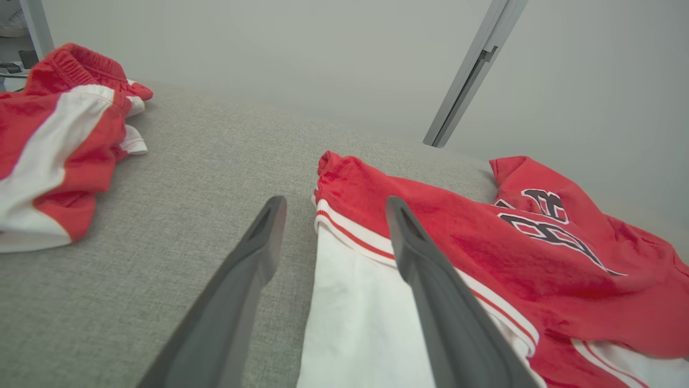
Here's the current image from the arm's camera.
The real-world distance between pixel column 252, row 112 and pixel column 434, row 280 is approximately 333 millimeters.
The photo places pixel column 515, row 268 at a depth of 168 millimeters.
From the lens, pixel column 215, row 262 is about 166 millimeters away.
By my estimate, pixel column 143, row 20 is 577 millimeters from the camera.
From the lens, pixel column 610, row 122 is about 641 millimeters away.
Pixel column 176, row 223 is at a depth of 180 millimeters.
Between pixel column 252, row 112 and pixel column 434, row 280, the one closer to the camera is pixel column 434, row 280.
